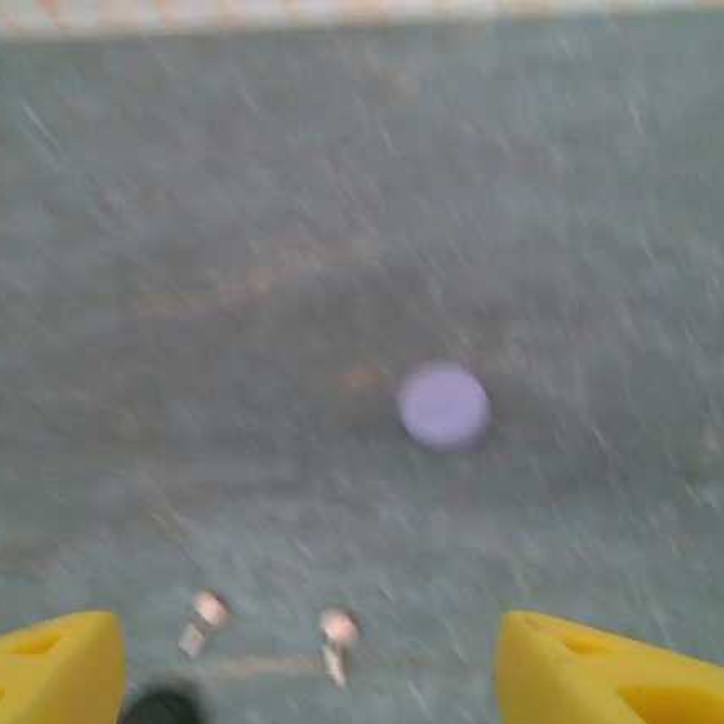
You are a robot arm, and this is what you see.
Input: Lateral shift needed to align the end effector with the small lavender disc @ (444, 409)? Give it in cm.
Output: right 7.7
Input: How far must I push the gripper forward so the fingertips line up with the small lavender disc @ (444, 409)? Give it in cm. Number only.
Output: 25.5
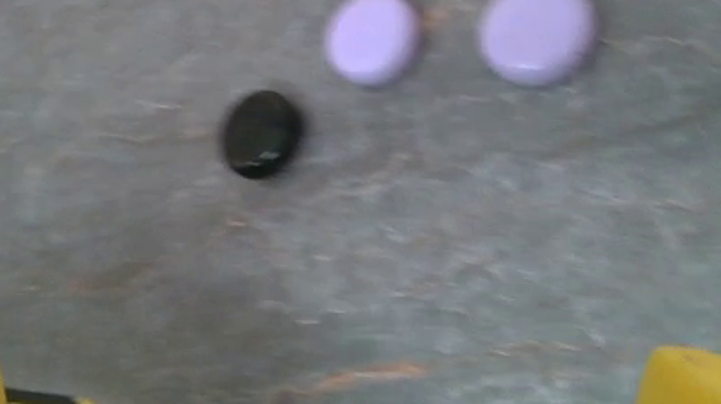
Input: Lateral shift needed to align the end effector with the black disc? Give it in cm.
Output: left 2.8
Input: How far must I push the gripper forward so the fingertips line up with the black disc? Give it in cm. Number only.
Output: 26.0
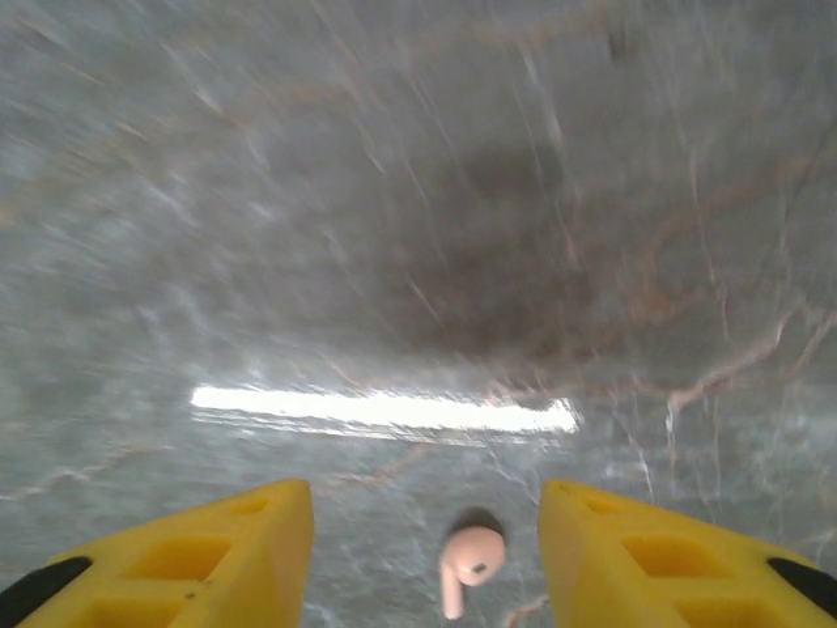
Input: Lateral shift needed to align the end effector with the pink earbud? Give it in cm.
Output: right 1.4
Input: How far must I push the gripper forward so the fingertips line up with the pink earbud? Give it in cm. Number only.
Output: 3.2
